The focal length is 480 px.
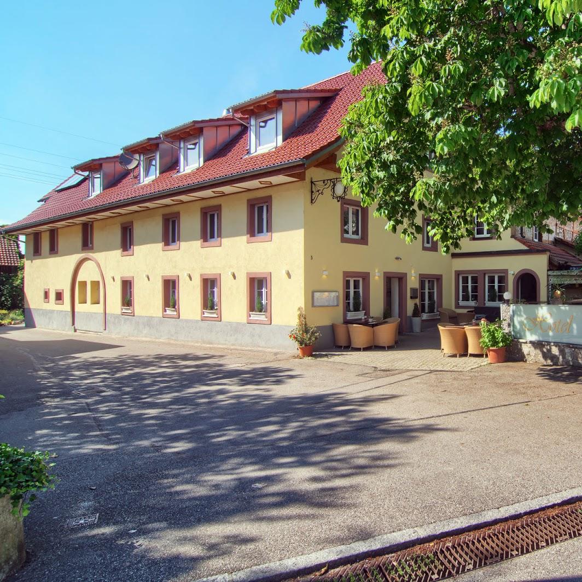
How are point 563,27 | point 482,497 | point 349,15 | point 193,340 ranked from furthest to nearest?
1. point 193,340
2. point 349,15
3. point 563,27
4. point 482,497

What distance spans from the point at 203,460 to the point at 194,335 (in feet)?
39.4

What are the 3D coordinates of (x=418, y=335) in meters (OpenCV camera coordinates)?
(4.75, 1.65, 17.92)

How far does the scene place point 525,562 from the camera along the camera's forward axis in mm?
3324

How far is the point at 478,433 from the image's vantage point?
19.6ft

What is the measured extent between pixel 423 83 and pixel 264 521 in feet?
19.2

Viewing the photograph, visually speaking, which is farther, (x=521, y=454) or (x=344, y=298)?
(x=344, y=298)

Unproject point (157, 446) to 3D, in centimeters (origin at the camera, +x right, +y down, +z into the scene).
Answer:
(-164, 190, 587)

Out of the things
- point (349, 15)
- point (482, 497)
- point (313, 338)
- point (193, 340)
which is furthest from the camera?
point (193, 340)

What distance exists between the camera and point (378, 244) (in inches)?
666

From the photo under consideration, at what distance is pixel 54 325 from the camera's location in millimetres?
24844

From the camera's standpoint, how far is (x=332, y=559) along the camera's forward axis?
3279mm

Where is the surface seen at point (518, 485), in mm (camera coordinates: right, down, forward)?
(2109, 1800, 4438)

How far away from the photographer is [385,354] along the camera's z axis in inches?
527

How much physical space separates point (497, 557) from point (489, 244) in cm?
2066

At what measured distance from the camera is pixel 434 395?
823cm

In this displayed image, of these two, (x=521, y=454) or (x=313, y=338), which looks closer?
(x=521, y=454)

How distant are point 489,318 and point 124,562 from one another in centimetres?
2054

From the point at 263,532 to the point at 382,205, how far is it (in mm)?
6394

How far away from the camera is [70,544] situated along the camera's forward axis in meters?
3.53

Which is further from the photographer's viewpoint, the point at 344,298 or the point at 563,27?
the point at 344,298

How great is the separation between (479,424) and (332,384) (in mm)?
3513

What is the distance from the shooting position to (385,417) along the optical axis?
686 centimetres
